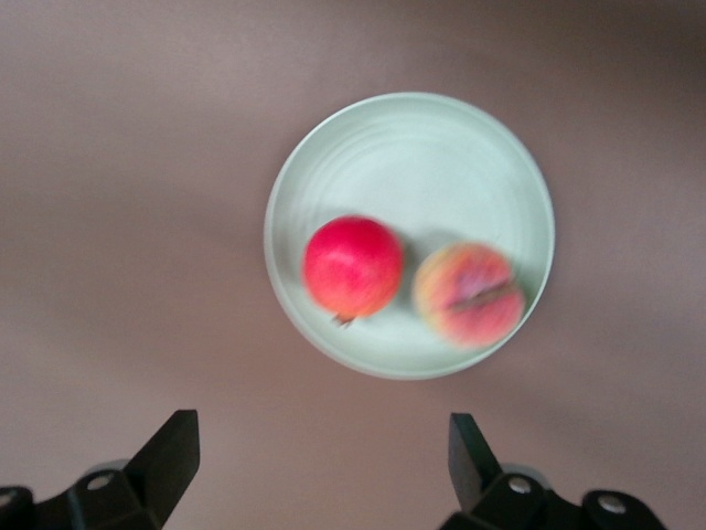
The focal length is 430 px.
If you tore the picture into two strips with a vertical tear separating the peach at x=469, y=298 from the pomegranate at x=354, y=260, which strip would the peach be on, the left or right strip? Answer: right
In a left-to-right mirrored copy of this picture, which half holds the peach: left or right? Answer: left
